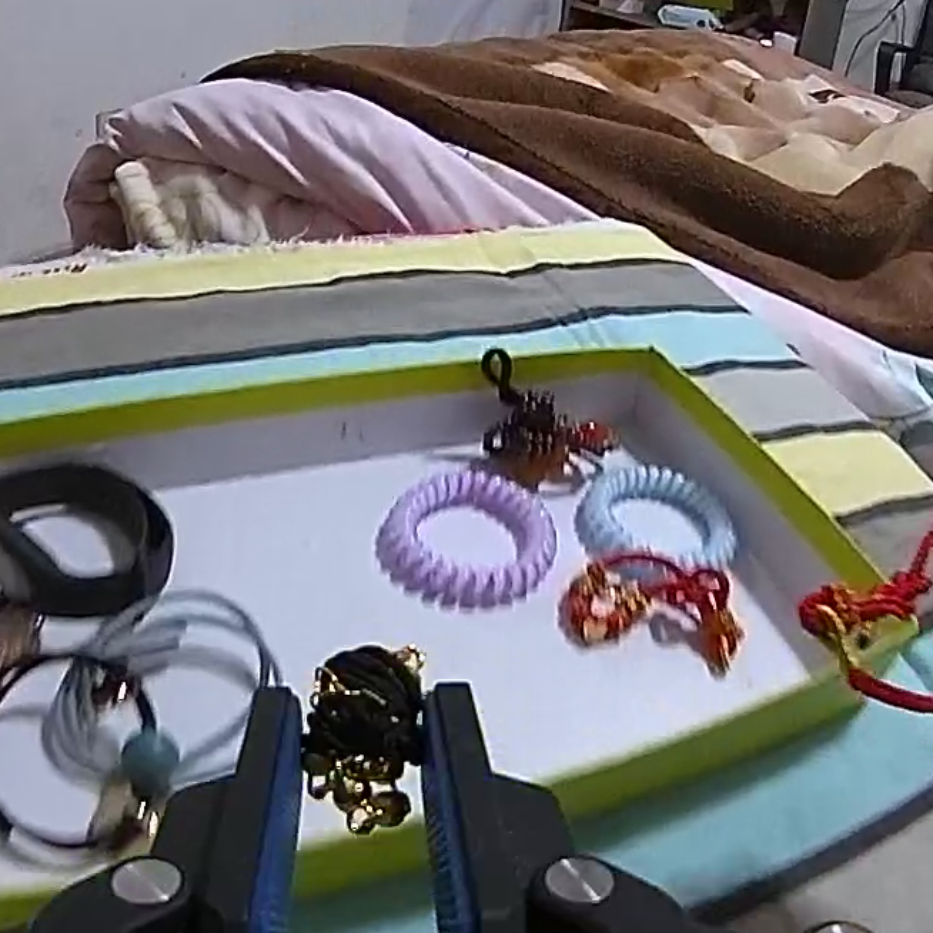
The purple coil stays where it is. Does the black wristband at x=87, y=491 need to be moved left or right to reach it?
A. left
B. right
=> B. right
Does the purple coil span more than 2.7 centimeters in width?
A. No
B. Yes
=> B. Yes
